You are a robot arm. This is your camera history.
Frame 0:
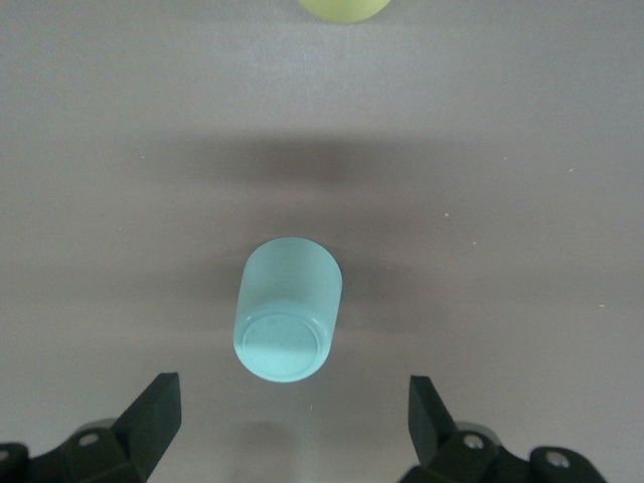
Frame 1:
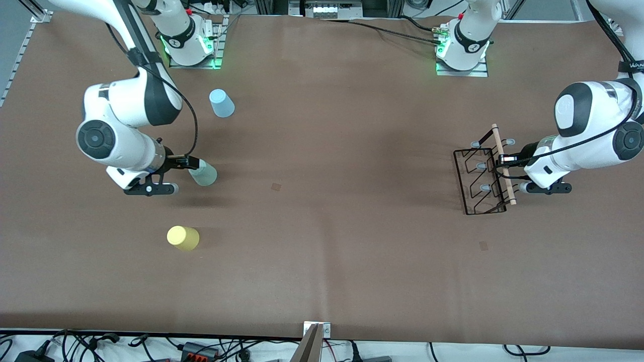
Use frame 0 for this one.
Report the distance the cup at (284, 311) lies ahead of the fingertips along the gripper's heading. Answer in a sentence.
Along the tool axis, the cup at (284, 311) sits beyond the tool tip by 0.055 m.
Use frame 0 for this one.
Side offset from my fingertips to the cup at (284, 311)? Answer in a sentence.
The sideways correction needed to align the end effector with the cup at (284, 311) is 0.011 m left.
